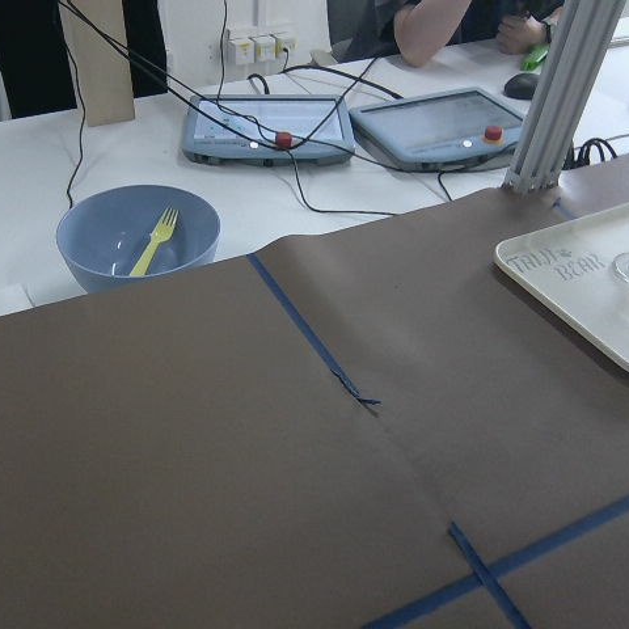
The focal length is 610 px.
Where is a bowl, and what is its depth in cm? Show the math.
Position in the image: (102, 232)
Endpoints: (61, 251), (215, 212)
Apparent size = sqrt((215 - 61)^2 + (251 - 212)^2) = 159 px
Physical size ≈ 19.3 cm
Distance from the camera = focal length * physical size / apparent size = 610 * 19.3 / 159 = 74.0 cm
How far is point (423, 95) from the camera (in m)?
1.18
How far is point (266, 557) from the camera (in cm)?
42.7
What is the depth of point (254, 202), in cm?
95.0
